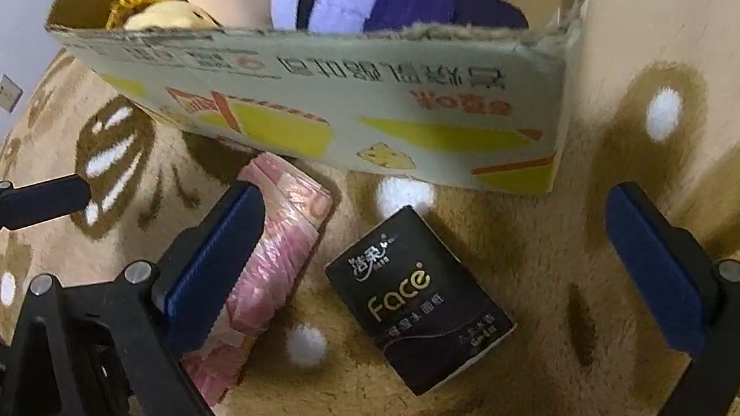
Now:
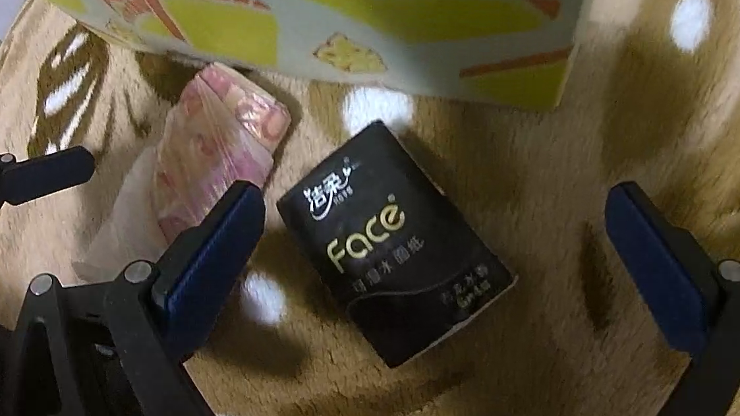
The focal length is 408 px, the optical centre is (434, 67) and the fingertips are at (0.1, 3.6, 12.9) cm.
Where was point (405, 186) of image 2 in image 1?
[430, 256]
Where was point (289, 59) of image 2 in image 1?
[336, 155]
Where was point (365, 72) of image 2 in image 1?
[398, 168]
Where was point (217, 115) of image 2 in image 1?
[271, 196]
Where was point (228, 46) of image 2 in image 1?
[283, 141]
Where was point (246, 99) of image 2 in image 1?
[297, 184]
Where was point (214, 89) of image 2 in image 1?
[268, 175]
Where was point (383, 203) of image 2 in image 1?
[412, 268]
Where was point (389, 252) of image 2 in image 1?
[417, 306]
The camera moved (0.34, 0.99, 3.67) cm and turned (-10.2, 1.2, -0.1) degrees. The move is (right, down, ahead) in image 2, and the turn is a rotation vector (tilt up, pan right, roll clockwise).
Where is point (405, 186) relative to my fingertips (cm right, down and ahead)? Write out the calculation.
Same point in image 1: (430, 256)
Lens distortion: noticeable, but triangulation still works here
With the camera's turn undone = (430, 256) rotated by (10.2, -1.2, 0.1) degrees = (422, 174)
Disparity in x = 422 − 405 = 17 px
Pixels from centre = 422 − 434 = -12 px
Depth = (focal length × move right − pixels from centre × move ahead) ÷ disparity = (408 × 0.34 − (-12) × 3.67) ÷ 17 = (138.72 − (-44.04)) ÷ 17 = 182.76 ÷ 17 = 10.8 cm
Right of the camera ≈ -0.8 cm
Down from the camera ≈ 3.3 cm
From the fingertips = (right, down, depth) − fingertips = (-0.8, 3.3, 10.8) − (0.1, 3.6, 12.9) = (-0.9, -0.3, -2.1) cm
Would closing now pinch that exact spot? yes
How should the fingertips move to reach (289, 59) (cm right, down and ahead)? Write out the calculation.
Same point in image 1: (336, 155)
Lens distortion: small
With the camera's turn undone = (336, 155) rotated by (10.2, -1.2, 0.1) degrees = (329, 81)
Disparity in x = 329 − 289 = 40 px
Pixels from centre = 329 − 434 = -105 px
Depth = (focal length × move right − pixels from centre × move ahead) ÷ disparity = (408 × 0.34 − (-105) × 3.67) ÷ 40 = (138.72 − (-385.35)) ÷ 40 = 524.07 ÷ 40 = 13.1 cm
Right of the camera ≈ -4.9 cm
Down from the camera ≈ -0.3 cm
From the fingertips = (right, down, depth) − fingertips = (-4.9, -0.3, 13.1) − (0.1, 3.6, 12.9) = (-5.0, -3.9, 0.2) cm
Would closing now pinch that exact spot? no
